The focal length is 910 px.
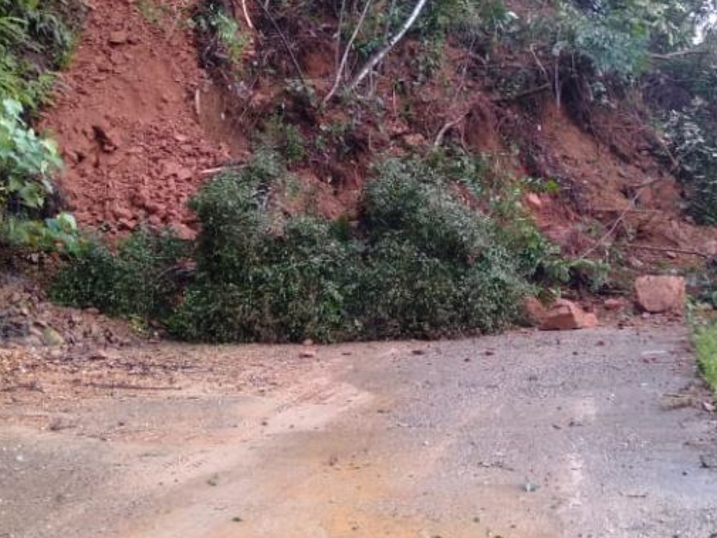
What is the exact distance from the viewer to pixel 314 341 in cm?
820

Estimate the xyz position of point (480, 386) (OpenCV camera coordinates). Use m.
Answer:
(0.87, 0.83, 6.46)

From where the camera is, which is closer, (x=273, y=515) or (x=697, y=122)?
(x=273, y=515)

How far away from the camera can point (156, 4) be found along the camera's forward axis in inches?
432

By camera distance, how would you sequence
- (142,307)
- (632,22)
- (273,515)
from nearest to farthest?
(273,515) → (142,307) → (632,22)

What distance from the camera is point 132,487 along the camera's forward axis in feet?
14.3

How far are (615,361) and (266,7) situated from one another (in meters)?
6.51

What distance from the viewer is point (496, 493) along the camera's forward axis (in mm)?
4360

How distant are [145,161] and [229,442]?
5.37 metres

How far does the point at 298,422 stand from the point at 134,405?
103 cm

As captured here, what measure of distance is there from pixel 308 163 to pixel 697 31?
7.89 m

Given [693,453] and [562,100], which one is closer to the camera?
[693,453]

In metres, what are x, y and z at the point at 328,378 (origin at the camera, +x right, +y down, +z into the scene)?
(-0.21, 0.79, 6.71)

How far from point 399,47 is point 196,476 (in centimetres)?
872

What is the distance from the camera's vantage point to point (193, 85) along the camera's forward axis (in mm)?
10762

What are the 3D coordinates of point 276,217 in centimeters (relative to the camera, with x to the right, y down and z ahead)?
(-76, -48, 858)

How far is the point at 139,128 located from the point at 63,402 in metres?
5.02

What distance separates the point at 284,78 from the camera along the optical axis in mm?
11144

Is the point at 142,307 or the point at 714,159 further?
the point at 714,159

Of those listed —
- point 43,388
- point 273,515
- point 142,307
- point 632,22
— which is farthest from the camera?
point 632,22

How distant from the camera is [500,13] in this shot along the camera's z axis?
12876 millimetres

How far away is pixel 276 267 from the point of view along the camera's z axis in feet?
26.6

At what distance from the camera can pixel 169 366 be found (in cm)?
681
